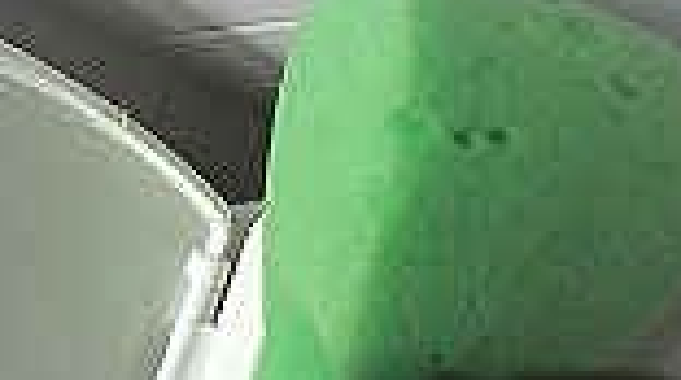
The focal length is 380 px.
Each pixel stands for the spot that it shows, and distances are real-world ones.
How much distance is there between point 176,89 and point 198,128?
5.8cm

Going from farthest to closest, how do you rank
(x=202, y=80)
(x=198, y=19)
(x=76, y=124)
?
(x=202, y=80)
(x=198, y=19)
(x=76, y=124)

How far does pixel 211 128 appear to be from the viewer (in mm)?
512

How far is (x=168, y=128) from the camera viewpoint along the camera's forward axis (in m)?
0.475

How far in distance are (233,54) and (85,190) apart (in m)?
0.152

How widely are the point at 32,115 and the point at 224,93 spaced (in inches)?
11.05

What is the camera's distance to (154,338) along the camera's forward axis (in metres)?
0.251

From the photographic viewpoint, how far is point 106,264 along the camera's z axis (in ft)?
0.766

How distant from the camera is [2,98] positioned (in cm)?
19.5

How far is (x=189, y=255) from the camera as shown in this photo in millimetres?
256

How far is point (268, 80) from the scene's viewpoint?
350 millimetres

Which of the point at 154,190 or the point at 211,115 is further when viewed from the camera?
the point at 211,115

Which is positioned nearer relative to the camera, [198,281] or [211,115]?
[198,281]

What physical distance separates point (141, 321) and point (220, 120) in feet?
1.079

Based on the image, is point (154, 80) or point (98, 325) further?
point (154, 80)

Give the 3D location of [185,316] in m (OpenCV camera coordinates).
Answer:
(-0.103, 0.084, 0.248)

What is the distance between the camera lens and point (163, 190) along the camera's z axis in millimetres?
241

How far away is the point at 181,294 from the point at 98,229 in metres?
0.068

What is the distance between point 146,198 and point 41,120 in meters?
0.070

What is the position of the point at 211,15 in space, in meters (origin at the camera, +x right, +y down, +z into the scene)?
(-0.083, -0.113, 0.243)

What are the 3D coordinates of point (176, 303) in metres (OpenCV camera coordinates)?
(-0.112, 0.078, 0.254)

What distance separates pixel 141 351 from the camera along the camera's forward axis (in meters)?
0.248

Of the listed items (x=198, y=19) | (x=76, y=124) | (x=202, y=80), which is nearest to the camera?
(x=76, y=124)
